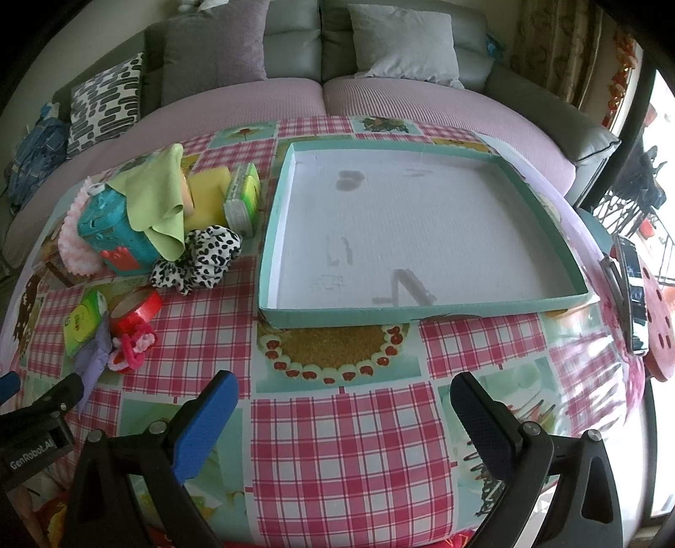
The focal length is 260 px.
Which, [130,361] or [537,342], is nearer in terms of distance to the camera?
[130,361]

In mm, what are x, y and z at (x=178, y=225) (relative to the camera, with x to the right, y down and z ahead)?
(-124, -55, 163)

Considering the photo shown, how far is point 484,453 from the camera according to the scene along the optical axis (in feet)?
0.226

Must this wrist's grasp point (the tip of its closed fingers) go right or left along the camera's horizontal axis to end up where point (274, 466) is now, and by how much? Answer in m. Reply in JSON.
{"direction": "left", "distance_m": 0.043}

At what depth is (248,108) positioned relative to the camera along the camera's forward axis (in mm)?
457

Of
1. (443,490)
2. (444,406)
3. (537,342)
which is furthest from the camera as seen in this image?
(537,342)

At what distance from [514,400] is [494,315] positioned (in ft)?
0.231

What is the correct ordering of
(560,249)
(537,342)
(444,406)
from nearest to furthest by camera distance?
(444,406) → (537,342) → (560,249)

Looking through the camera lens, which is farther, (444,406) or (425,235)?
(425,235)

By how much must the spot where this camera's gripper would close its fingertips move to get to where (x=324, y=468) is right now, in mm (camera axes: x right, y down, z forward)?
(-12, 66, 2)

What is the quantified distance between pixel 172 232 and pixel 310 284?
0.117 meters

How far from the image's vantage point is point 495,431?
6.5 centimetres

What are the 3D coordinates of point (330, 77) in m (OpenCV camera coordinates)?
(-0.046, -0.846, 0.728)

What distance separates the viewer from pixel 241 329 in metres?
0.185

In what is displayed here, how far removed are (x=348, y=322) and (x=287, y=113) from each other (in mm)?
504

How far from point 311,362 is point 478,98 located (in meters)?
0.991

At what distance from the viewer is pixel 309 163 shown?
0.960 feet

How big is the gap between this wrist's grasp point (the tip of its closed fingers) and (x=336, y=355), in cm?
4.7

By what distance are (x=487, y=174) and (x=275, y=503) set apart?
426 mm

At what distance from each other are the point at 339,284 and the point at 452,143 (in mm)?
348

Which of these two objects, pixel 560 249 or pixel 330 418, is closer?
pixel 330 418

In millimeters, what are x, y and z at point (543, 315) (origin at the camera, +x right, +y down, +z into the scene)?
(191, 16, 192)

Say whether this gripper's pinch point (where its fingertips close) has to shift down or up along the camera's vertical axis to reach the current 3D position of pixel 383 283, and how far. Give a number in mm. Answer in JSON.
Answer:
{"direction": "up", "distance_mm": 48}

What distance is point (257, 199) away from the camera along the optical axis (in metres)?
0.235

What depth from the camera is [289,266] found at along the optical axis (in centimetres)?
21.2

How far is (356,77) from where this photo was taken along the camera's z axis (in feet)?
2.077

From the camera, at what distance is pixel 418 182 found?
275 millimetres
